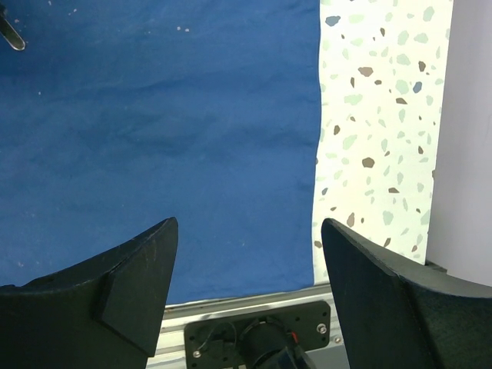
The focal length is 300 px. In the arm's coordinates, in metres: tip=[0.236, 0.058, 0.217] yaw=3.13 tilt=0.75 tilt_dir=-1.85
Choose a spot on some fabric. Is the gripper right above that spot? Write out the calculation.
Fabric: at (149, 111)
Going straight down, the gripper lands at: (209, 178)
Offset right in the image ≈ -0.061 m
Offset up in the image ≈ 0.072 m
Image right, in the arm's axes = (cos(yaw), sin(yaw)) = (cos(3.13), sin(3.13)) = (-1.000, 0.012)
Image up, in the arm's axes = (-sin(yaw), cos(yaw)) = (-0.012, -1.000)
Move = offset right · image right + offset up · image up = -0.061 · (-1.000, 0.012) + 0.072 · (-0.012, -1.000) = (0.060, -0.073) m
Target = tip + move = (0.236, 0.058) + (0.060, -0.073) = (0.296, -0.015) m
Length of the move = √(0.060² + (-0.073)²) = 0.094 m
Lined up (within 0.02 m)? 0.094 ≥ 0.02, so no
